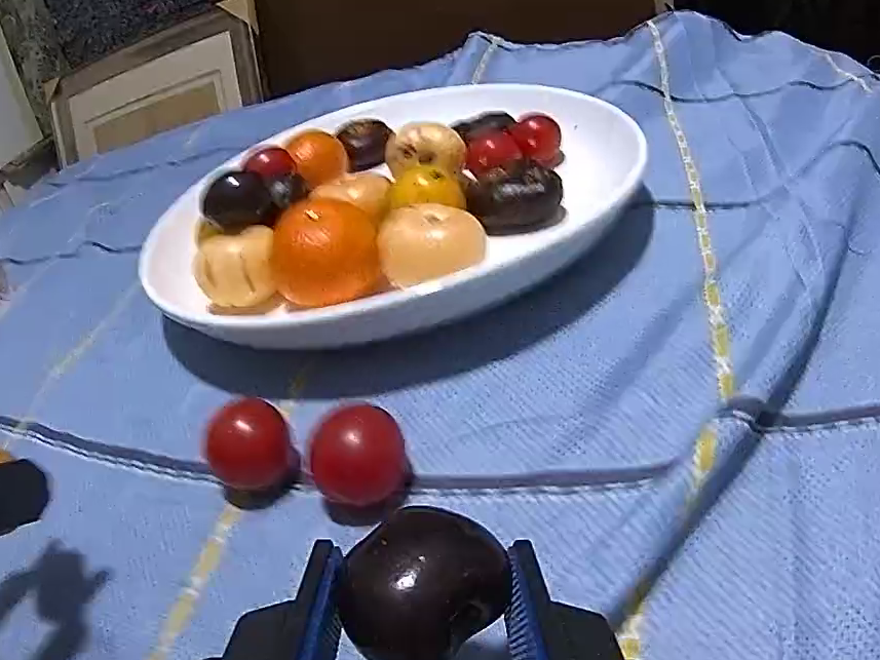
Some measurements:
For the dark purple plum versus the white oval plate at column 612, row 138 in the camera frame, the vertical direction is down.
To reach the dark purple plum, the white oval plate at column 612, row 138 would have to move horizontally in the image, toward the left.
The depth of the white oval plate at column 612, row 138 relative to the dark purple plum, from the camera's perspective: farther.
